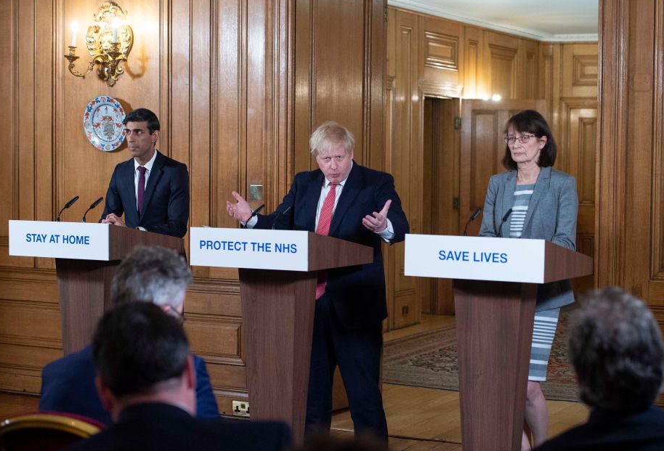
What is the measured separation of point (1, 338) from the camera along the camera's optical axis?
19.9ft

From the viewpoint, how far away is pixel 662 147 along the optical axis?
184 inches

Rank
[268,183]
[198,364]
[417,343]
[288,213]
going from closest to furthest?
[198,364] < [288,213] < [268,183] < [417,343]

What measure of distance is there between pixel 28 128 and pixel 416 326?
16.0ft

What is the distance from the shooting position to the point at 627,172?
15.5ft

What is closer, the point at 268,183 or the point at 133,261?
the point at 133,261

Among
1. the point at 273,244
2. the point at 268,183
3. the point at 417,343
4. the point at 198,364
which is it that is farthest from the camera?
the point at 417,343

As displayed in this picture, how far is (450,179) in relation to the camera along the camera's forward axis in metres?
10.1

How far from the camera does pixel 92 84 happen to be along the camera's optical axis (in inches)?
227

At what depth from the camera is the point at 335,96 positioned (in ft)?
17.8

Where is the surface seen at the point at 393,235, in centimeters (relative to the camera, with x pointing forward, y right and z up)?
(364, 25, -4)

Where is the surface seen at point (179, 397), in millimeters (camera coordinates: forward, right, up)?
(1494, -256, -289)

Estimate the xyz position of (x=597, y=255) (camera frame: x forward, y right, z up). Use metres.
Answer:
(4.76, 1.42, -0.16)

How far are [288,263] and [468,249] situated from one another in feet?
2.39

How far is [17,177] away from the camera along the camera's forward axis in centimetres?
598

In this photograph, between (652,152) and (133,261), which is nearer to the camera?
(133,261)

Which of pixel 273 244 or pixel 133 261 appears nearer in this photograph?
pixel 133 261

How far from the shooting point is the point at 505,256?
2.83 meters

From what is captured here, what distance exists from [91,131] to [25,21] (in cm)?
94

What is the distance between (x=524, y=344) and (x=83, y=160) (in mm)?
3647

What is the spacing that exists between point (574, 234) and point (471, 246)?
0.95 m

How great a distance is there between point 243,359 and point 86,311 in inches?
60.1

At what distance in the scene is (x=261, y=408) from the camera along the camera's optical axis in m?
3.55
